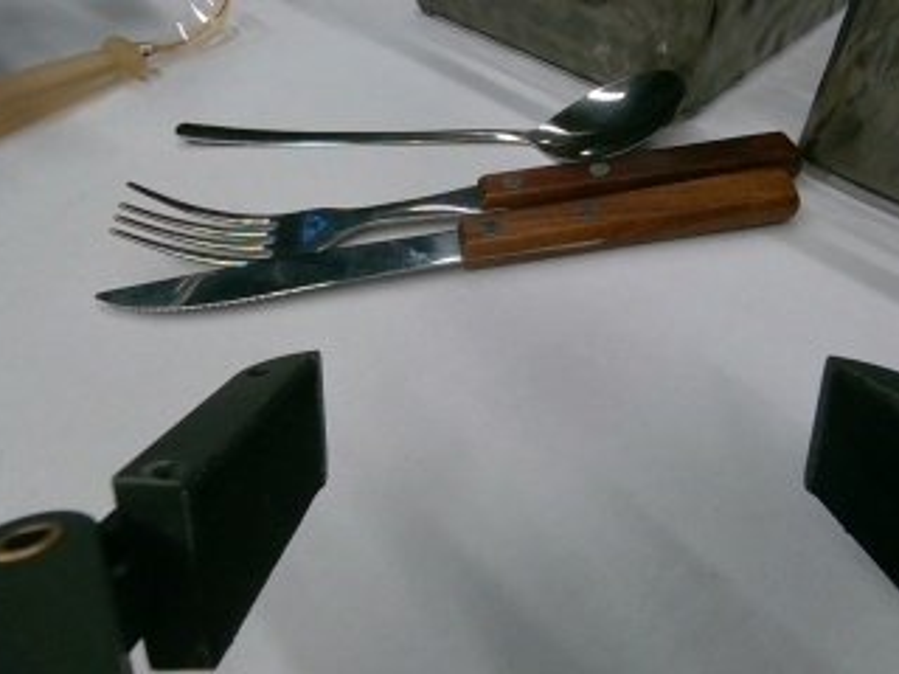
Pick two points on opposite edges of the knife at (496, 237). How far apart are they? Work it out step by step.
Physical size ≈ 20.2 cm
Edges: (100, 300), (797, 191)
Apparent size = √((797 - 100)² + (300 - 191)²) = 705 px
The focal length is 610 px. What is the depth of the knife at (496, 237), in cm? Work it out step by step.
Distance from the camera = focal length × physical size / apparent size = 610 × 20.2 / 705 = 17.5 cm
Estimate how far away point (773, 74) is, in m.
0.224
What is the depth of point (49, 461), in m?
0.147
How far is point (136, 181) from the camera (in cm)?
21.4
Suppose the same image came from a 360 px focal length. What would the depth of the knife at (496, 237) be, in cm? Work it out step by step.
Distance from the camera = focal length × physical size / apparent size = 360 × 20.2 / 705 = 10.3 cm
